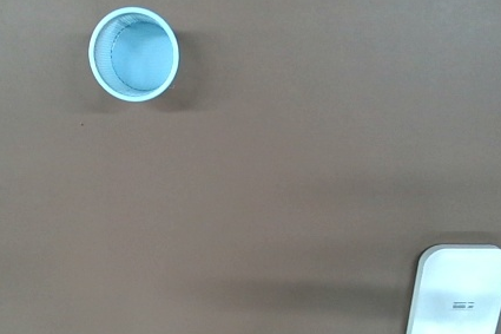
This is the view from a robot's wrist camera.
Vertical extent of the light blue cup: 8.3 cm
